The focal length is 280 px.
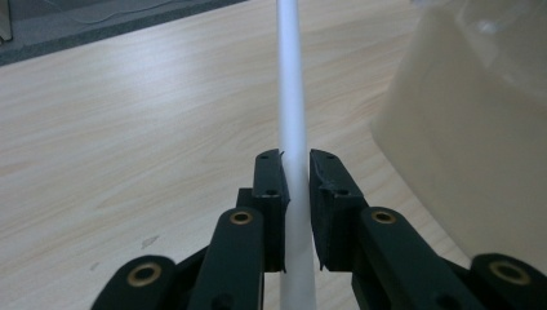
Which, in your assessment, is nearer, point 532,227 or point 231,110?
point 532,227

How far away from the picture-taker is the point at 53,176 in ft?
0.626

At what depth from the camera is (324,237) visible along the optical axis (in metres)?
0.080

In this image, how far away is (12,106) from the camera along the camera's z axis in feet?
0.722

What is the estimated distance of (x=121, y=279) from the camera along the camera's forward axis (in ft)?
0.183

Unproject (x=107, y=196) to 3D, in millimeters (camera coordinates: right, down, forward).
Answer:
(-110, 28, 185)

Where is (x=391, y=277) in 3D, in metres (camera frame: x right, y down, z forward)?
(0.023, 0.024, 0.054)

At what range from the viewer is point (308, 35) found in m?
0.282

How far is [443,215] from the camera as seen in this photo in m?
0.180

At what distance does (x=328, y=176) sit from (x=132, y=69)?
0.230 meters

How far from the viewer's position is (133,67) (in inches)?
9.74

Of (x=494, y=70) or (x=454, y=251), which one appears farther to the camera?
(x=454, y=251)

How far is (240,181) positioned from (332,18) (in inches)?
8.35

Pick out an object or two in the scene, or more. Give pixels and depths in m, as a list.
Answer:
- straw (289, 78): 0.121 m

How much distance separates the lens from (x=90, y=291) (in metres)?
0.156

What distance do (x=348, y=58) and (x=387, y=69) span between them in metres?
0.037

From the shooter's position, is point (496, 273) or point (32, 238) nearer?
point (496, 273)

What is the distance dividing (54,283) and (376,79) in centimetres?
27.6
